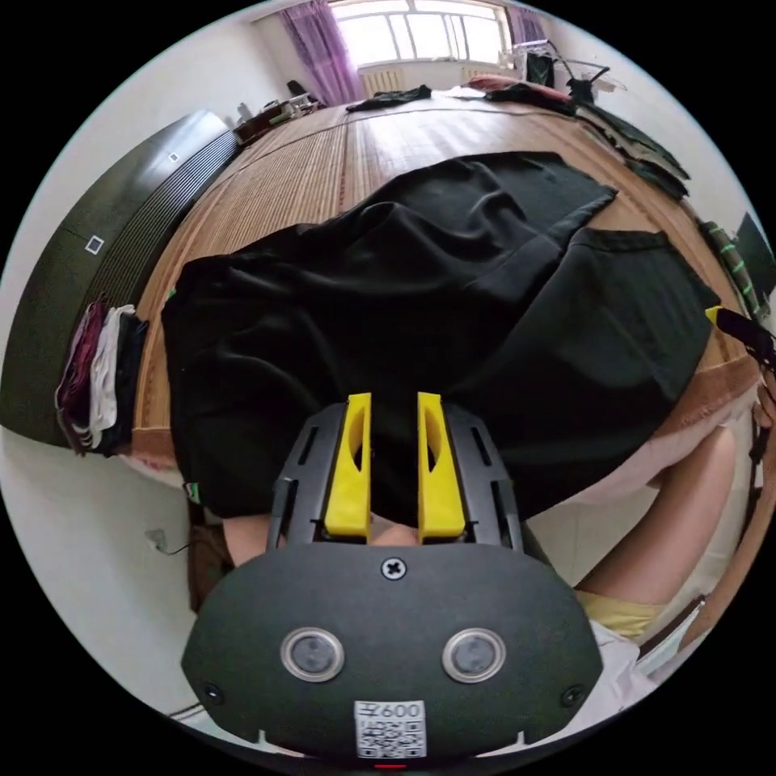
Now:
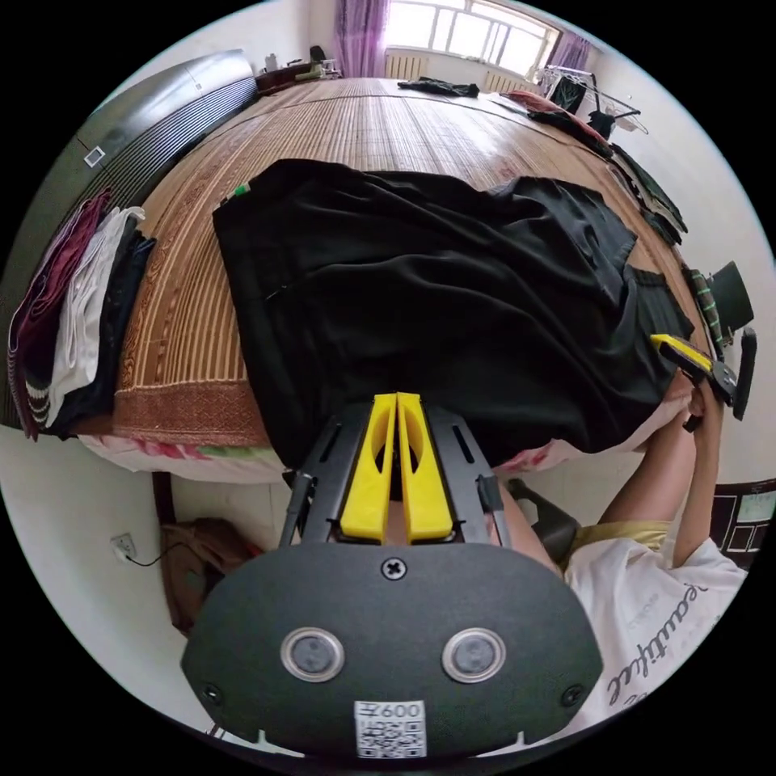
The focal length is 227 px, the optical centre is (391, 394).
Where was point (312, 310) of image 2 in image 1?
[190, 387]
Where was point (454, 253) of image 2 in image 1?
[265, 317]
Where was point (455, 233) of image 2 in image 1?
[273, 293]
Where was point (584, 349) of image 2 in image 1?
[403, 388]
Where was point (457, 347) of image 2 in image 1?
[236, 412]
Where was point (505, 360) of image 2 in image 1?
[266, 420]
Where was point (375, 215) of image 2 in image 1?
[229, 298]
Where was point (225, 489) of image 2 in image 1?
hidden
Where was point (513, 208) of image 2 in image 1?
[355, 225]
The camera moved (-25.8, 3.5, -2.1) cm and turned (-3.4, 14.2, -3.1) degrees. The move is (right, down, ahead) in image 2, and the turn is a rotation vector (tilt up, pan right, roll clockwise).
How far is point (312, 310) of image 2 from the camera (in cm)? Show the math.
Same point in image 1: (190, 387)
Lens distortion: too large to triangulate
Depth ≈ 18.6 cm
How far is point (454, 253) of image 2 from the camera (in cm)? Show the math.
Same point in image 1: (265, 317)
Lens distortion: too large to triangulate
Depth ≈ 20.6 cm
